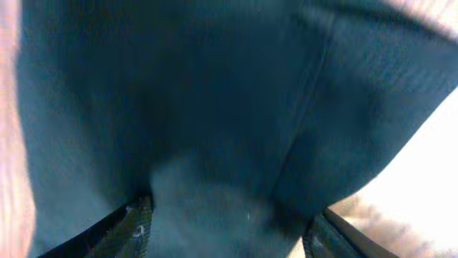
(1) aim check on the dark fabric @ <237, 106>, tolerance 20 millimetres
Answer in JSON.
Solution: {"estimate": false}
